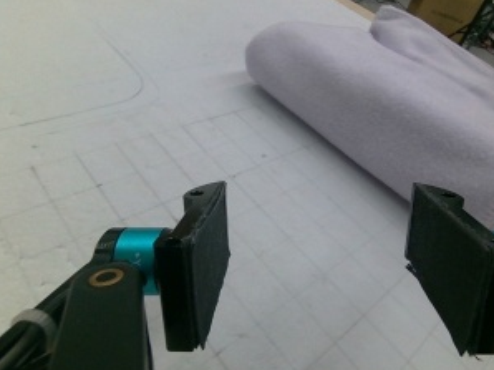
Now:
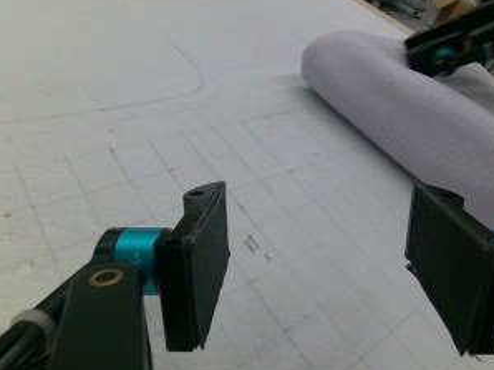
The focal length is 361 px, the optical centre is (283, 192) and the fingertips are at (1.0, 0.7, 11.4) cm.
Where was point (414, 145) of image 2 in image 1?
[363, 141]
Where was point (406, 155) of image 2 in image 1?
[357, 150]
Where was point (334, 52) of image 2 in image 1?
[276, 46]
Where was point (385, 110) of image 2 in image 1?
[330, 105]
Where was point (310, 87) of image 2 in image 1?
[258, 84]
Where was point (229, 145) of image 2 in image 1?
[167, 152]
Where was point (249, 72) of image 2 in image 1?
[194, 71]
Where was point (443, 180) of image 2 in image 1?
[394, 175]
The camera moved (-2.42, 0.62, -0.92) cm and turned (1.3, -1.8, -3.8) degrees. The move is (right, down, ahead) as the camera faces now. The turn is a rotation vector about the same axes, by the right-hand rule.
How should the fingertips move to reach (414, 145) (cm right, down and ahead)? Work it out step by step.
Match in image 1: (363, 141)
Lens distortion: small
With the camera's turn undone = (363, 141) rotated by (-1.3, 1.8, 3.8) degrees = (378, 155)
Disparity in x = 378 - 414 = -36 px
Pixels from centre = 378 - 283 = 95 px
Depth = (focal length * move right - pixels from centre * move ahead) / disparity = (361 * (-2.42) - 95 * (-0.92)) / (-36) = (-873.62 - (-87.4)) / (-36) = -786.22 / (-36) = 21.8 cm
Right of the camera = (x - centre x) * depth / focal length = (414 - 283) * 21.8 / 361 = 7.9 cm
Down from the camera = (y - centre y) * depth / focal length = (145 - 192) * 21.8 / 361 = -2.8 cm
From the fingertips = (right, down, depth) - fingertips = (7.9, -2.8, 21.8) - (1.0, 0.7, 11.4) = (6.9, -3.5, 10.4) cm
If I closed now, would that point be between the fingertips? no
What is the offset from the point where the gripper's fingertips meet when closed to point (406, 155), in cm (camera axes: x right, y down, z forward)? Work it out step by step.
Match in image 1: (357, 150)
Lens distortion: small
With the camera's turn undone = (357, 150) rotated by (-1.3, 1.8, 3.8) degrees = (371, 163)
Disparity in x = 371 - 406 = -35 px
Pixels from centre = 371 - 283 = 88 px
Depth = (focal length * move right - pixels from centre * move ahead) / disparity = (361 * (-2.42) - 88 * (-0.92)) / (-35) = (-873.62 - (-80.96)) / (-35) = -792.66 / (-35) = 22.6 cm
Right of the camera = (x - centre x) * depth / focal length = (406 - 283) * 22.6 / 361 = 7.7 cm
Down from the camera = (y - centre y) * depth / focal length = (155 - 192) * 22.6 / 361 = -2.3 cm
From the fingertips = (right, down, depth) - fingertips = (7.7, -2.3, 22.6) - (1.0, 0.7, 11.4) = (6.7, -3.0, 11.2) cm
If I closed now, would that point be between the fingertips? no
